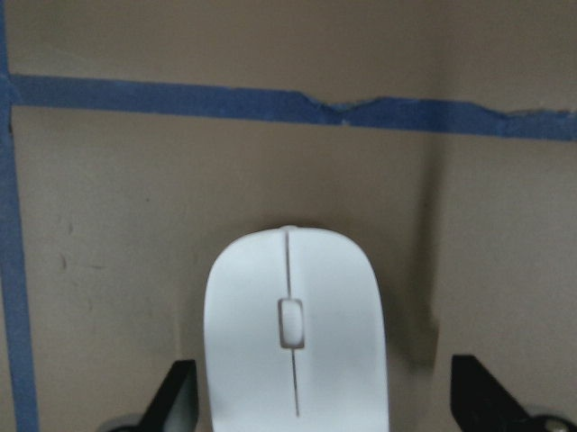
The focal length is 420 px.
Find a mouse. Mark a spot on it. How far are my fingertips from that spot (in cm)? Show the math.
Where the fingertips would meet: at (322, 369), depth ≈ 16.0 cm
Mouse: at (295, 355), depth ≈ 13.1 cm
Ahead = object depth - fingertip depth = 13.1 - 16.0 = -2.9 cm
Right of the fingertips ≈ -1.0 cm
Down from the fingertips ≈ -1.5 cm
Straight-line distance = √(ahead² + right² + down²) = √((-2.9)² + (-1.0)² + (-1.5)²) = 3.4 cm
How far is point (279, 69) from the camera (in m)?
0.133
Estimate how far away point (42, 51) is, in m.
0.136
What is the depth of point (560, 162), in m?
0.134
